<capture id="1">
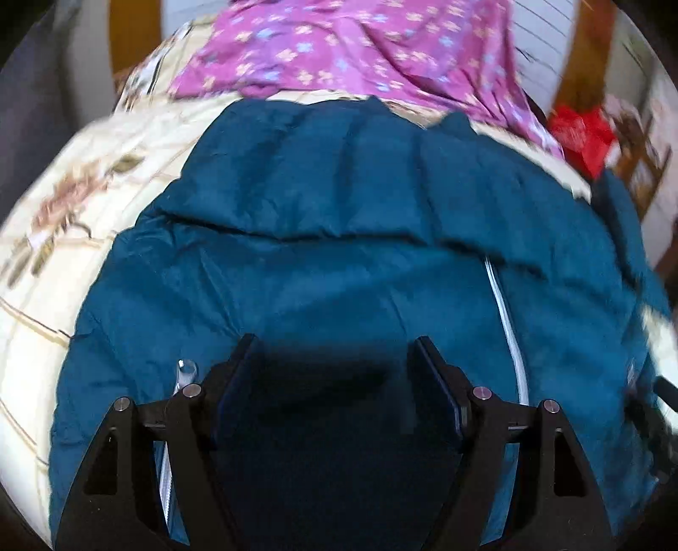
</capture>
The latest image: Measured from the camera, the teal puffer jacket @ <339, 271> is 0.143 meters away.
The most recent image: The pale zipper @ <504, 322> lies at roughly 0.135 meters from the camera.
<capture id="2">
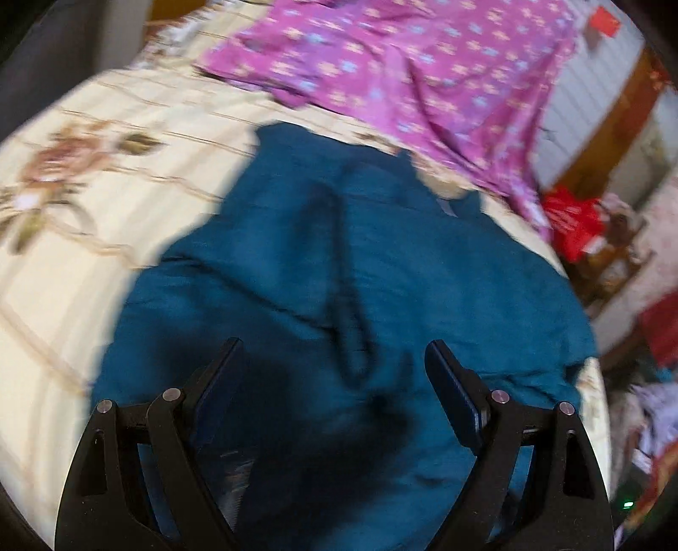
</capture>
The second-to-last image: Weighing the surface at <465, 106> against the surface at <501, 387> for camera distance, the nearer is the surface at <501, 387>.
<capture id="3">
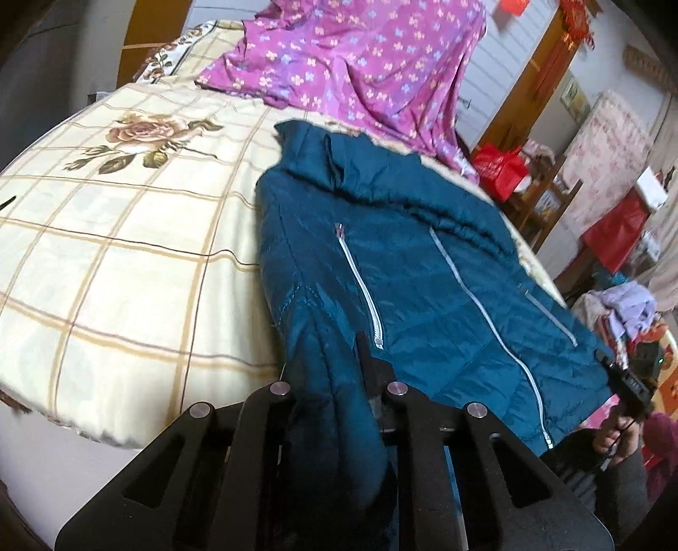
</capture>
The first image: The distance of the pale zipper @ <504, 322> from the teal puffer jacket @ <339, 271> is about 0.107 meters.
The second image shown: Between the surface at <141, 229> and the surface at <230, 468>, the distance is 0.189 meters.
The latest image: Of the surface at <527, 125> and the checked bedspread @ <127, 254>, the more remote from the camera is the surface at <527, 125>.
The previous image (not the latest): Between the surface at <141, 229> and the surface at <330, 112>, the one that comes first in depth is the surface at <141, 229>.
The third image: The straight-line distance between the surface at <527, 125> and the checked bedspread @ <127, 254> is 2.036 meters.
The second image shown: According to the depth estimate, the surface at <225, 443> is 0.102 meters from the camera.
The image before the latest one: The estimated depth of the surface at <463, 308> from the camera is 0.178 meters.
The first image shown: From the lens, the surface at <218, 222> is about 0.158 meters away.
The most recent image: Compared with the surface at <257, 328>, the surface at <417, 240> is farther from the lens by 0.128 meters.
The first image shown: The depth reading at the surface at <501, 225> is 0.163 meters.
